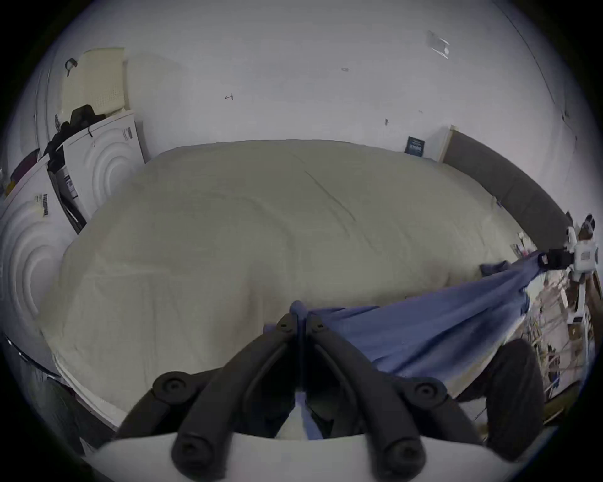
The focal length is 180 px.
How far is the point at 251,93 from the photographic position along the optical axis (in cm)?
74.0

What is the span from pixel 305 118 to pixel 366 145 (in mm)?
440

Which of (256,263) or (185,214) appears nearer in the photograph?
(256,263)

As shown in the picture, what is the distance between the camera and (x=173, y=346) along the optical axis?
168mm

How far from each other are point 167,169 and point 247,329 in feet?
2.399

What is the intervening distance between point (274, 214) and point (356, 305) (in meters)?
0.237

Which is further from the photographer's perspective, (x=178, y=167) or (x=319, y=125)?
(x=319, y=125)

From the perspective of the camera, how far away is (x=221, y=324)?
0.202 meters

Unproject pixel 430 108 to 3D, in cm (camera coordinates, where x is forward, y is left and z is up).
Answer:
(82.1, -93.5, 97.4)

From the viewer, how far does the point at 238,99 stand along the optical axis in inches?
29.60

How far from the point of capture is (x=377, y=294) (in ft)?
0.811

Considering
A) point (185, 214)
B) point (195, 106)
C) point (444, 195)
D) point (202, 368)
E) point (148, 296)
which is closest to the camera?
point (202, 368)

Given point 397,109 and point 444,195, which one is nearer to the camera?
point 444,195

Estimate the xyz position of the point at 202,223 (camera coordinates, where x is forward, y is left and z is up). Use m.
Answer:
(0.330, 0.205, 0.038)

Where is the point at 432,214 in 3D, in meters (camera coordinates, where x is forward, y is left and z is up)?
(0.432, -0.384, 0.080)

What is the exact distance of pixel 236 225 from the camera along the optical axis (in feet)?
1.093

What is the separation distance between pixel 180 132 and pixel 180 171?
577 mm

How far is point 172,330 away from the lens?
0.183 m

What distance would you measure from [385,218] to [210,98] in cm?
109.5

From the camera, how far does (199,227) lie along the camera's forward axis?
1.058 feet

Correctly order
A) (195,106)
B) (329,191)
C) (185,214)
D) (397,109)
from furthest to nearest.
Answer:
1. (397,109)
2. (195,106)
3. (329,191)
4. (185,214)

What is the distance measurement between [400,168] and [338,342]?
86.5 centimetres

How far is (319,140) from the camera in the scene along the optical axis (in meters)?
0.975
